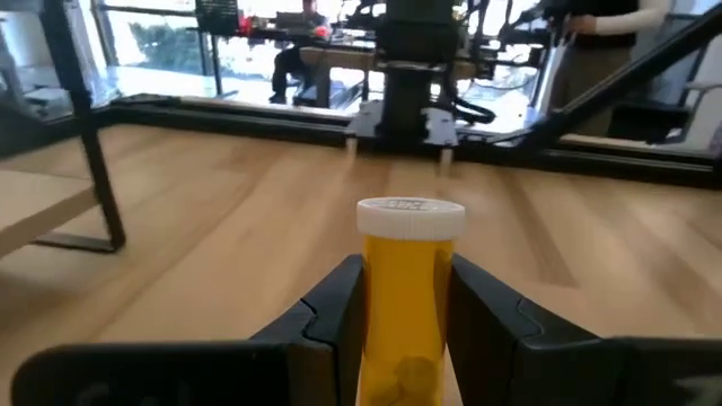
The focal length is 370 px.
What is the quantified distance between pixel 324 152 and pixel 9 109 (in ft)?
1.006

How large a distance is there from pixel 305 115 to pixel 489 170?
244 mm

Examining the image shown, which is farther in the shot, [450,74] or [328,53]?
[328,53]

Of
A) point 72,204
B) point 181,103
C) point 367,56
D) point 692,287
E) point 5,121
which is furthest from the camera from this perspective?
point 367,56

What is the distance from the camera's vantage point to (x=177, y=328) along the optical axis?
0.576 feet

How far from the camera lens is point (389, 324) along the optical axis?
0.279 ft

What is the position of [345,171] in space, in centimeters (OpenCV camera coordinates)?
(-1.9, -3.5, 36.8)

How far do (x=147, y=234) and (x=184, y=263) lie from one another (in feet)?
0.161

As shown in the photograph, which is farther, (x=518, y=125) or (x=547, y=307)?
(x=518, y=125)

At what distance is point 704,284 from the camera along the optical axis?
0.769ft

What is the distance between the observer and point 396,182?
35.3 cm

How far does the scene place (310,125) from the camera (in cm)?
44.0

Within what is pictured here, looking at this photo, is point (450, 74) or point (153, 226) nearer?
point (153, 226)

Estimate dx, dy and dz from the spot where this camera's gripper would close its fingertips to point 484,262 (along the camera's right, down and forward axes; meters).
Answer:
(0.070, 0.018, 0.133)

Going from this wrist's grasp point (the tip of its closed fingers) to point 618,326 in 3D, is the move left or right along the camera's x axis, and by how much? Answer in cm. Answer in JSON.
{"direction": "right", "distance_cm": 12.7}

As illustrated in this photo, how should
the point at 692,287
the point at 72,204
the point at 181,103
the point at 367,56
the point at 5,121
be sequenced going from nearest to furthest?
the point at 72,204 → the point at 692,287 → the point at 5,121 → the point at 181,103 → the point at 367,56

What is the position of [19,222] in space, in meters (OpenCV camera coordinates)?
(-0.158, 0.007, 0.166)

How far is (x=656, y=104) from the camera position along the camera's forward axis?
1691 millimetres

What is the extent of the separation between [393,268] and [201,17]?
12.412 feet

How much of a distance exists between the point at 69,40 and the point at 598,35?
189.7 cm

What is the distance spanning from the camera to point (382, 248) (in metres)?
0.085

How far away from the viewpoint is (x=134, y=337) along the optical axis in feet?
0.552

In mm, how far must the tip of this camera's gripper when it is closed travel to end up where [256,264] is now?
139

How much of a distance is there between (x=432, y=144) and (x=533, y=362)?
35.9 cm

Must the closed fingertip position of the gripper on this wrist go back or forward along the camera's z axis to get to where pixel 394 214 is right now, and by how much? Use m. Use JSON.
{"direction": "back", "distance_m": 0.027}

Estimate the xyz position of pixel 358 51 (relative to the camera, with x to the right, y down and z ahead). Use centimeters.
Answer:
(-2.6, -61.2, 143.5)

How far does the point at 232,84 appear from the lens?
339.8 centimetres
